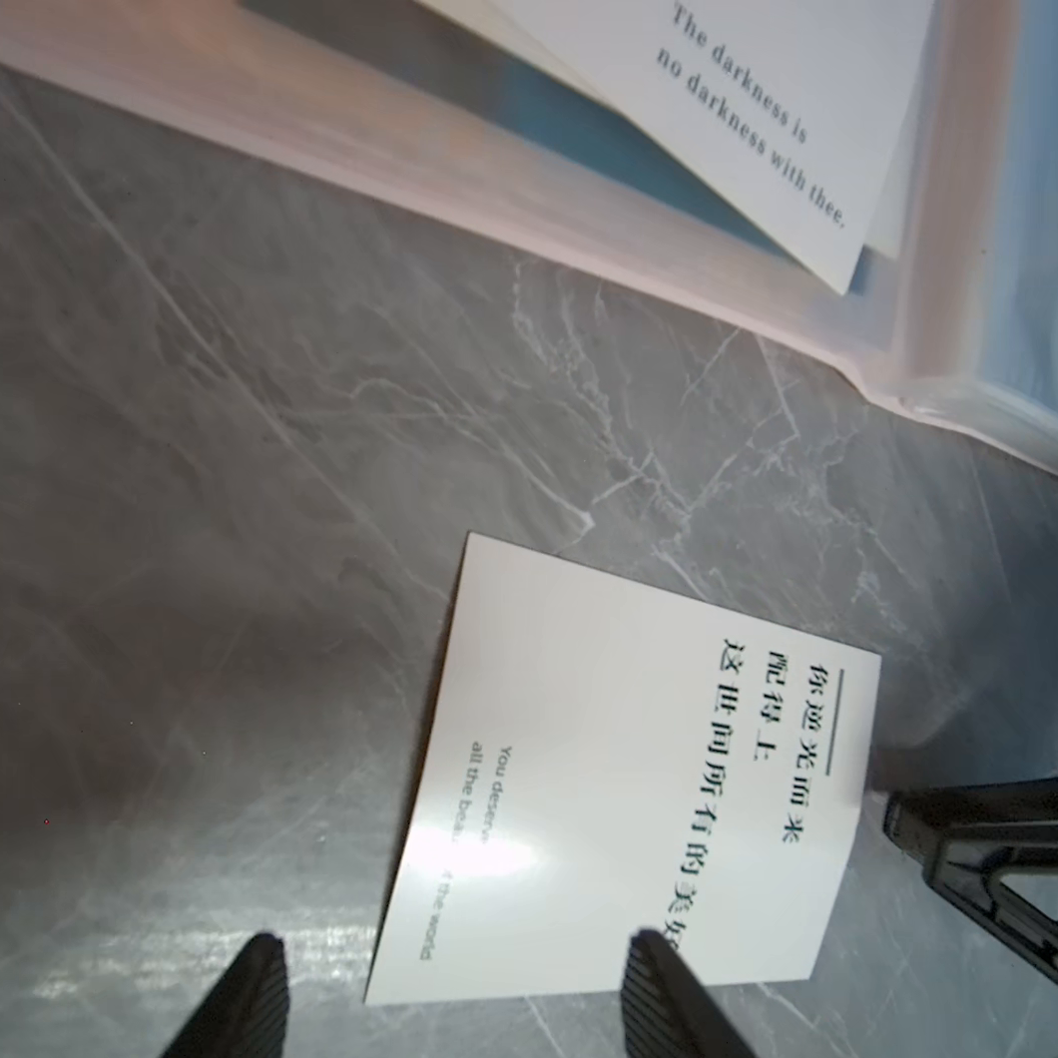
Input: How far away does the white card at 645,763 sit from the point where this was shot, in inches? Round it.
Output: 6in
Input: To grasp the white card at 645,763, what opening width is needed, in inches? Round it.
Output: 4in
